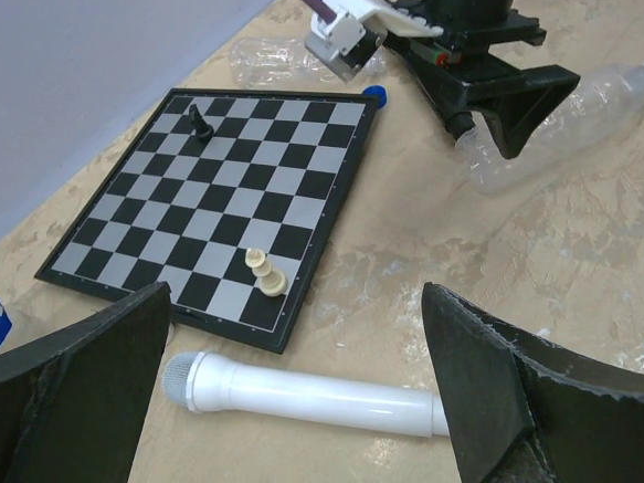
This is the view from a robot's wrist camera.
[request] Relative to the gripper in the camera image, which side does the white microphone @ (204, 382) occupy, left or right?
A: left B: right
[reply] A
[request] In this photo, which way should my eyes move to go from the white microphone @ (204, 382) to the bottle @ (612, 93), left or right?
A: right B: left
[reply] A
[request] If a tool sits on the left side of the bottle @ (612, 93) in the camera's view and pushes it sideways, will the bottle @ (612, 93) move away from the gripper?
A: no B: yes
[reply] B
